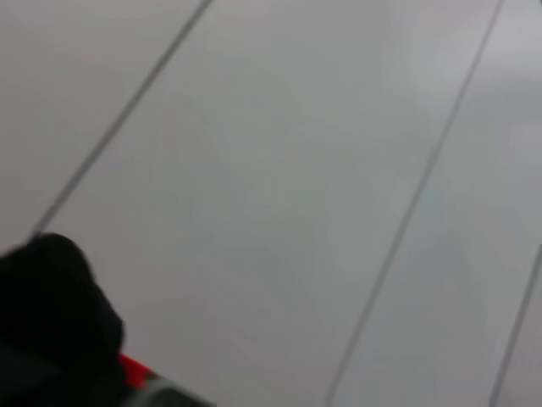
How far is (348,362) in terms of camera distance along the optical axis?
2.015 feet

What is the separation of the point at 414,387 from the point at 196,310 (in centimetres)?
33.3

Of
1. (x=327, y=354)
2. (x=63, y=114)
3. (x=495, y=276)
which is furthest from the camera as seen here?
(x=495, y=276)

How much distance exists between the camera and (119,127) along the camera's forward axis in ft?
1.596

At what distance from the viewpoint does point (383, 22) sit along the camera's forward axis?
24.74 inches

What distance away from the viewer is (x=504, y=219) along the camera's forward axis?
0.778 meters

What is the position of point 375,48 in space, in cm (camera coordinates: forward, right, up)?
(62.1, 13.2, 18.8)

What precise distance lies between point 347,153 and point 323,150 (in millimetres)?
38

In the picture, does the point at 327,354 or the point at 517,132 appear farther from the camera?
the point at 517,132

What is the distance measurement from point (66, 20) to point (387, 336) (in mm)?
502

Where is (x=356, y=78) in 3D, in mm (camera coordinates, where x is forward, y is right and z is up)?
(602, 106, 148)

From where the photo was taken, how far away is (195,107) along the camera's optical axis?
0.506 m

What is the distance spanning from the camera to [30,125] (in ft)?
1.489

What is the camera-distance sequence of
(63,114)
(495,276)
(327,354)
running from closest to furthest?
(63,114) < (327,354) < (495,276)

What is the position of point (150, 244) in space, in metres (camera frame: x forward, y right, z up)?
(0.482, -0.107, -0.036)

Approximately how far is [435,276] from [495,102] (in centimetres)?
29.7

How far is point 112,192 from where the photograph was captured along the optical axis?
476mm

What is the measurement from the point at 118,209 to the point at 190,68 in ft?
0.506

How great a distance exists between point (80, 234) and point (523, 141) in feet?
2.222

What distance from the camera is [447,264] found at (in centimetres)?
72.1

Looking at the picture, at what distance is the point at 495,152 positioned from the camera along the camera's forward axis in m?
0.788

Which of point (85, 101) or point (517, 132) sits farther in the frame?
point (517, 132)

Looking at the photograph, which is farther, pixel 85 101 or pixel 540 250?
pixel 540 250
